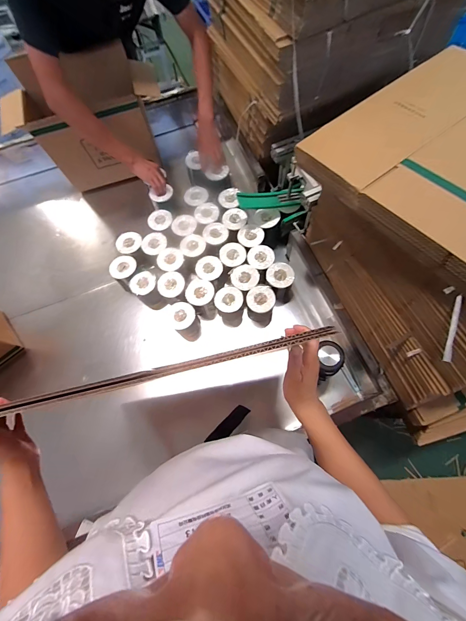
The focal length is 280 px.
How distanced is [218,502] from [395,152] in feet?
2.27

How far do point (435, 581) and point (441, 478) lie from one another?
1644 mm

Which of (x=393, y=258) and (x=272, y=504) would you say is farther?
(x=393, y=258)

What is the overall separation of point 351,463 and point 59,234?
1.29 meters

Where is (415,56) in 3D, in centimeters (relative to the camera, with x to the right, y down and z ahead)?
(52.5, -73.0, 79.8)

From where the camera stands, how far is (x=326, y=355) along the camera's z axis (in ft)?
2.50

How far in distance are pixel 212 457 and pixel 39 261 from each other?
1.23 m

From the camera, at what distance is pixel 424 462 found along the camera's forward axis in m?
1.50

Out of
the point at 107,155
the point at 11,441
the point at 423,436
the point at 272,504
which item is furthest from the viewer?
the point at 107,155

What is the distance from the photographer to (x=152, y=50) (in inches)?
72.64

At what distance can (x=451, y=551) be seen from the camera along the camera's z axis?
4.594 feet

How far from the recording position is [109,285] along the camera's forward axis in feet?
3.55

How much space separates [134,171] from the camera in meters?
1.01

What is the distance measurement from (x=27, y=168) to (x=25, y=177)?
45 millimetres

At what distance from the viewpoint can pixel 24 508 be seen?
16.79 inches

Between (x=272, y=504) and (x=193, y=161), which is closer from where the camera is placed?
(x=272, y=504)

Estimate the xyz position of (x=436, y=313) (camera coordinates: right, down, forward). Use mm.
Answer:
(428, 7, 594)

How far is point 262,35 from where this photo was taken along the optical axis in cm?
69.3

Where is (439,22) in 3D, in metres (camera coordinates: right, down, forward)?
(0.552, -0.771, 0.741)

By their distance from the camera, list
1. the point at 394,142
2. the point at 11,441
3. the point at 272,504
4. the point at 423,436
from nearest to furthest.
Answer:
the point at 272,504 → the point at 11,441 → the point at 394,142 → the point at 423,436

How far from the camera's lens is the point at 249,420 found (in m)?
1.09

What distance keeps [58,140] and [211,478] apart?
46.66 inches

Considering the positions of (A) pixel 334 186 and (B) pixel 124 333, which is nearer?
(A) pixel 334 186
